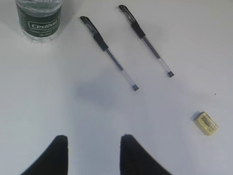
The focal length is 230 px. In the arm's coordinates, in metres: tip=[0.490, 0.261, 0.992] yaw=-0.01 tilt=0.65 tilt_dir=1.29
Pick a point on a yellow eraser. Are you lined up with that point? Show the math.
Yellow eraser: at (207, 123)
Going straight down, the gripper lands at: (62, 150)
Gap right in the image ≈ 0.227 m
Gap up in the image ≈ 0.045 m
Image right, in the arm's axes = (cos(yaw), sin(yaw)) = (cos(-0.01), sin(-0.01)) = (1.000, -0.010)
Image up, in the arm's axes = (-sin(yaw), cos(yaw)) = (0.010, 1.000)
Move = gap right × image right + gap up × image up = 0.227 × (1.000, -0.010) + 0.045 × (0.010, 1.000) = (0.227, 0.043) m
New position = tip + move = (0.490, 0.261) + (0.227, 0.043) = (0.717, 0.304) m
Distance to move = √(0.227² + 0.043²) = 0.231 m
Lined up (within 0.02 m)? 0.231 ≥ 0.02, so no
